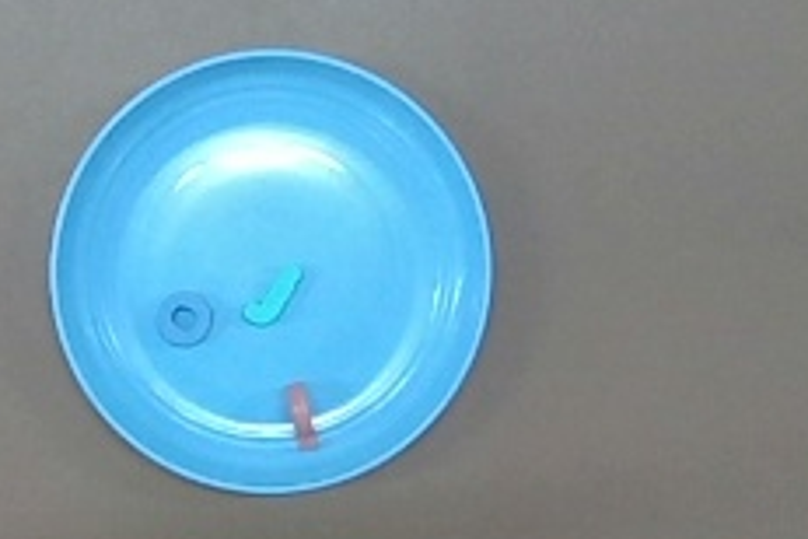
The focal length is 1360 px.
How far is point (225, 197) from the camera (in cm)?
62.2
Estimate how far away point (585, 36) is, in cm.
61.4
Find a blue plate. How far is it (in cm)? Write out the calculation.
Position in the image: (267, 274)
Edges: (116, 427), (427, 116)
Span in pixels = sqrt((427 - 116)^2 + (427 - 116)^2) = 440 px
True span: about 19.9 cm
Distance = focal length * true span / span in pixels = 1360 * 19.9 / 440 = 61.5 cm
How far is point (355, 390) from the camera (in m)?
0.636
